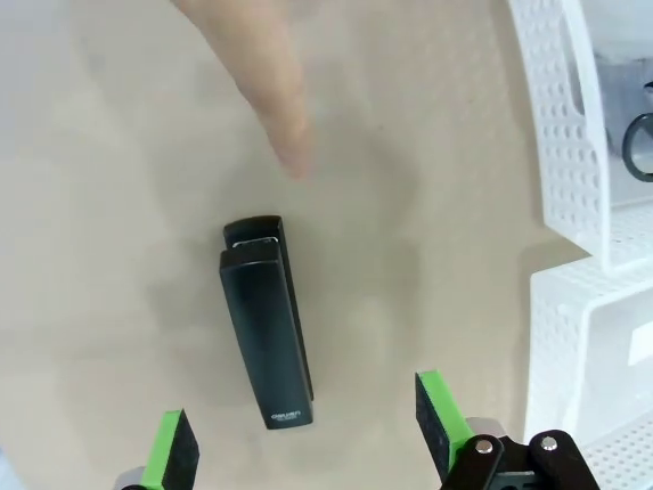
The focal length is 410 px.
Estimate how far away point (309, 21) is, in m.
0.194
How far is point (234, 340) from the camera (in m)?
0.248
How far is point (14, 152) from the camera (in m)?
0.209
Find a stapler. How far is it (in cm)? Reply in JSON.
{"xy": [264, 326], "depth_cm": 19.1}
